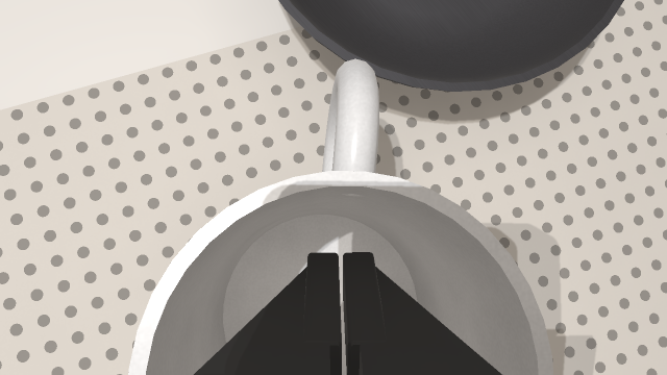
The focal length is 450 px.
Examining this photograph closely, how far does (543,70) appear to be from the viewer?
0.151 m

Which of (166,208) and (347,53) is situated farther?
(166,208)

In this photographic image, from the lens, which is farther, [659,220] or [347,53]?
[659,220]

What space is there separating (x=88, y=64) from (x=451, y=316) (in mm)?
162

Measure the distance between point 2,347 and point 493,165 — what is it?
19.5 centimetres

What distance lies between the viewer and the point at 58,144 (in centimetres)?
17.0

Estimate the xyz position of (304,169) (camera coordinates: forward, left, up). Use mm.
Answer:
(176, 11, 7)

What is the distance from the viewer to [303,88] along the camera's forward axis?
0.180 m

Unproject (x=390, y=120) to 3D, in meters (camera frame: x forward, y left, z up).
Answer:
(0.181, -0.023, 0.027)

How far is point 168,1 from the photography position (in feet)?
0.593

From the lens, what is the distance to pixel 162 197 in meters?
0.170

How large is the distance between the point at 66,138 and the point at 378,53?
0.122m

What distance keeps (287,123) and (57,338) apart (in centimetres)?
11.4

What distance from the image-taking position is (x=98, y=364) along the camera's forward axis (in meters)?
0.161

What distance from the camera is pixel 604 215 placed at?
184 mm

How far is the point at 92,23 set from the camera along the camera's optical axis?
0.581 ft

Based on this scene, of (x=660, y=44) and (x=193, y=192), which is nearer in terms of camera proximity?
(x=193, y=192)
